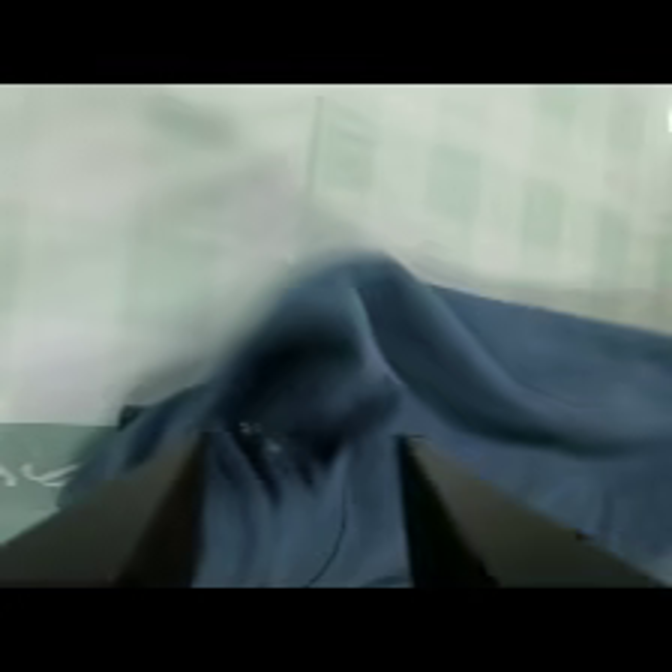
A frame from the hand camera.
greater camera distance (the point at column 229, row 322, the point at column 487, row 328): The point at column 487, row 328.
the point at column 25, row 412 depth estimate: 25.7 cm.
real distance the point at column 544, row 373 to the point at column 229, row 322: 21.3 cm.
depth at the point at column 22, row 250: 25.3 cm.
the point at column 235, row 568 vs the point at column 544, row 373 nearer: The point at column 235, row 568.
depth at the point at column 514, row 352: 41.1 cm.
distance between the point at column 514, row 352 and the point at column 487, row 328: 2.6 cm.
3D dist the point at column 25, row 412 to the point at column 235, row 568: 11.4 cm.
